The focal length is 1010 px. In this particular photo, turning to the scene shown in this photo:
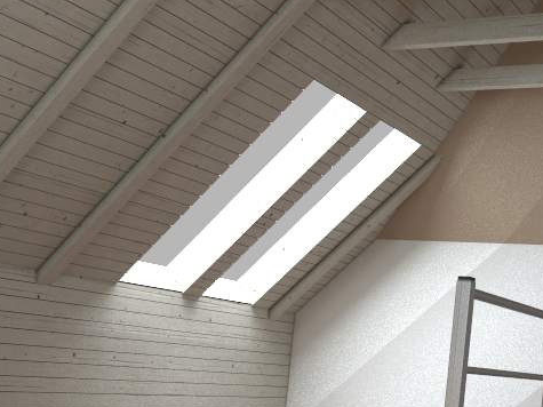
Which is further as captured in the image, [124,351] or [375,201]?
[375,201]

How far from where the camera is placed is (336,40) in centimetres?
394

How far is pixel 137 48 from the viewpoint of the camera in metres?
3.35

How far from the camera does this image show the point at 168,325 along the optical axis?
4.70 m

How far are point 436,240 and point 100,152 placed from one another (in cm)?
233

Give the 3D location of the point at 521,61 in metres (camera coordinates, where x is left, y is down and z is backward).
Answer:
(-1.15, -0.64, -4.73)

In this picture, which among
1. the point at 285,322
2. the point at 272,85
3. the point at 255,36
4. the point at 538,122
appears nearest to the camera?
the point at 255,36

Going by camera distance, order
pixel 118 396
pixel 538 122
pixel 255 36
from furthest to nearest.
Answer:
pixel 538 122, pixel 118 396, pixel 255 36

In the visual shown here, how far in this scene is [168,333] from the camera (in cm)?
470

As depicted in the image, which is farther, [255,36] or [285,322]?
[285,322]

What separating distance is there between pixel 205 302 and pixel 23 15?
2261mm

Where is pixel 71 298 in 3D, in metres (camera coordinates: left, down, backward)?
(0.82, 0.39, -4.13)

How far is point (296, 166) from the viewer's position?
15.1ft

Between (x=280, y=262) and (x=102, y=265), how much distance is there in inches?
51.8

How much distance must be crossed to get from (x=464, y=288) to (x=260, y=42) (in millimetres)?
1698

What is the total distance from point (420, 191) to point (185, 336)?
57.6 inches

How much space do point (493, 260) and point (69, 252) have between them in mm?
2328

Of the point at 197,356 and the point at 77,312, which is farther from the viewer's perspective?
the point at 197,356

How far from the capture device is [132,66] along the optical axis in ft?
11.2

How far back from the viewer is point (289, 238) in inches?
208

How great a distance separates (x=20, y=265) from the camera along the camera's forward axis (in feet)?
12.7

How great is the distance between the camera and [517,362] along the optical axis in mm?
5043

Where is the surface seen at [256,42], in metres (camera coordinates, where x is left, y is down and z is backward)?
(0.05, -0.55, -3.62)
